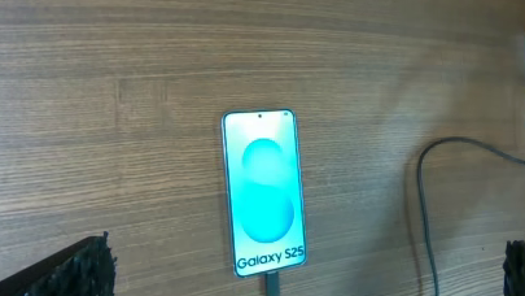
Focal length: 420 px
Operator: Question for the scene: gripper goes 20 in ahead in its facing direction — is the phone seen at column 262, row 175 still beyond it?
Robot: no
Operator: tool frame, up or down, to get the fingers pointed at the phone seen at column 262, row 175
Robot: down
